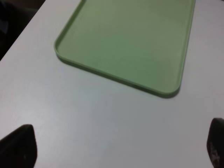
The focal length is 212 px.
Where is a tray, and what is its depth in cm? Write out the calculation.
Pixel: (129, 38)
Edges: (64, 27), (186, 50)
Apparent size = sqrt((186 - 64)**2 + (50 - 27)**2) = 124 px
Actual size ~ 26.4 cm
Depth = focal length * actual size / apparent size = 212 * 26.4 / 124 = 45.1 cm
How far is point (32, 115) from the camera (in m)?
0.355
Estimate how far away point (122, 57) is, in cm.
43.4
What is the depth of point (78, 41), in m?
0.442
